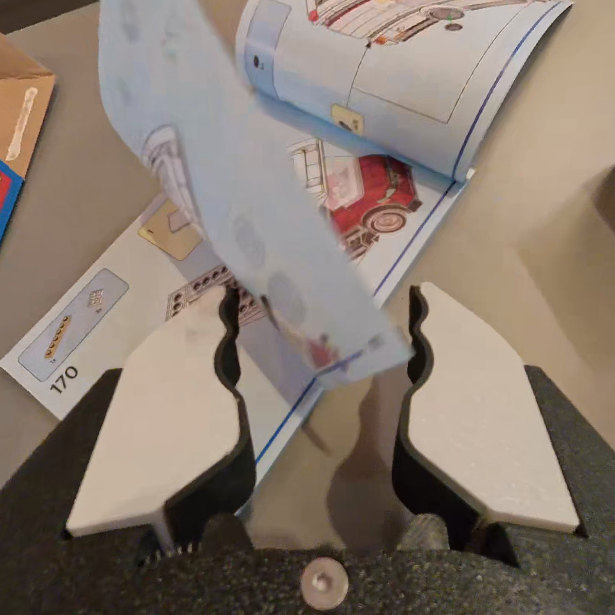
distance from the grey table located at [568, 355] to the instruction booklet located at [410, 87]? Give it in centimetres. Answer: I'd say 12.7 centimetres.
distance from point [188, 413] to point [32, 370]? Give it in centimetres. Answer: I'd say 13.5 centimetres.
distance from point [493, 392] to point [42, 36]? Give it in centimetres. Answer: I'd say 34.8 centimetres.
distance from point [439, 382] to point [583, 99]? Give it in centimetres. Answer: I'd say 20.2 centimetres.
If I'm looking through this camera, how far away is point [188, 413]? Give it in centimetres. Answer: Somewhere near 7.9 centimetres.
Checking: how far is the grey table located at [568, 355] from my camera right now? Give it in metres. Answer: 0.151 metres, roughly.
